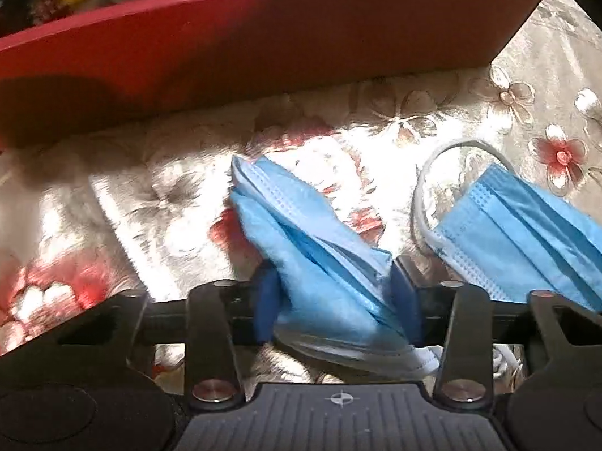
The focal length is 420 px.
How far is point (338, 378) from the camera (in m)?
0.148
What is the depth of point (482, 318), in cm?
8.3
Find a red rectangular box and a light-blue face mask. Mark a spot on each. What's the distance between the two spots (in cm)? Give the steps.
Red rectangular box: at (214, 45), depth ≈ 14.9 cm
Light-blue face mask: at (337, 316), depth ≈ 12.7 cm
Offset across the image ≈ 10.3 cm
Depth offset = 14.9 - 12.7 = 2.2 cm
Straight-line distance = √(offset across the image² + depth offset²) = √(10.3² + 2.2²) = 10.5 cm
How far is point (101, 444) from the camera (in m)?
0.044
